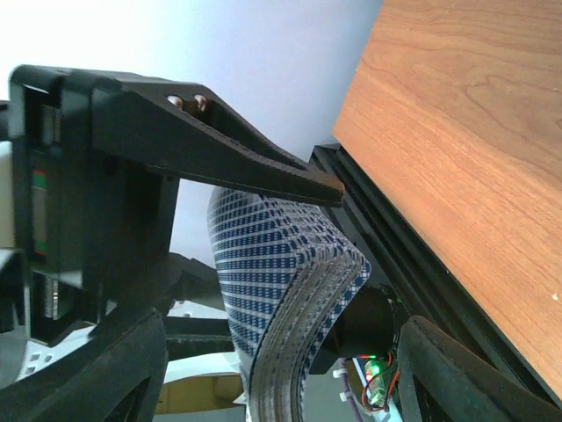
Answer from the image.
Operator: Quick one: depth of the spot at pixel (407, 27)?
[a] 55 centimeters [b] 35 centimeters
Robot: [b]
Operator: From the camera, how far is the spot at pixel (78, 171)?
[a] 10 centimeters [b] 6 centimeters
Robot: [a]
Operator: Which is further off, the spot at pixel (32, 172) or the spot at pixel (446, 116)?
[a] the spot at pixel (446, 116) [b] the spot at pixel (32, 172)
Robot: [a]
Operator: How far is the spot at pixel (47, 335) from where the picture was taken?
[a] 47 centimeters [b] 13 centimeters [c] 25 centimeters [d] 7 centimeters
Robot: [b]
